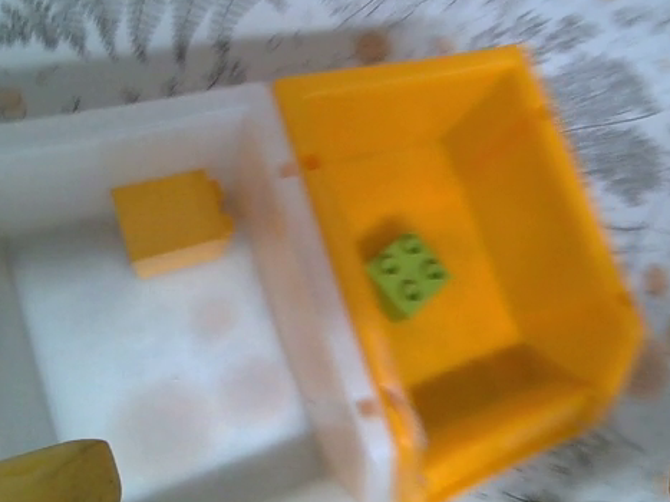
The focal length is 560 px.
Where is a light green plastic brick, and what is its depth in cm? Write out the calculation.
Position in the image: (409, 274)
Opposite edges: (382, 251), (426, 301)
Size in pixels = sqrt((426 - 382)^2 + (301 - 251)^2) = 67 px
Real size ≈ 3.2 cm
Distance from the camera = focal length * real size / size in pixels = 560 * 3.2 / 67 = 26.7 cm
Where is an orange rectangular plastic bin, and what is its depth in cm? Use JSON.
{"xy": [444, 149], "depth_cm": 31.1}
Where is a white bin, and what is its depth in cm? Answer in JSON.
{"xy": [221, 377], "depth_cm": 24.9}
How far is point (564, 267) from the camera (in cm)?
25.5
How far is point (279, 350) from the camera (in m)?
0.26
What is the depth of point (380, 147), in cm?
28.8
